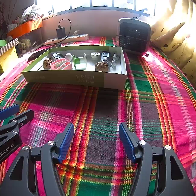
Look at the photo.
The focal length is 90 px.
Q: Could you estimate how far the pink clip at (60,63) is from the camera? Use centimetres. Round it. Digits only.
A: 21
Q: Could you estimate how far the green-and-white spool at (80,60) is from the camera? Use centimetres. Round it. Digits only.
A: 21
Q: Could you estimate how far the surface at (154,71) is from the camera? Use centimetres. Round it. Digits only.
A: 22
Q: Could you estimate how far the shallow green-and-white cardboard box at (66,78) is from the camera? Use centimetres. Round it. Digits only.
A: 17
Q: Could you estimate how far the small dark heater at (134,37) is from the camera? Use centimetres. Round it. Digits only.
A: 24
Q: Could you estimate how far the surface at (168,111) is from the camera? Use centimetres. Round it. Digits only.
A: 14
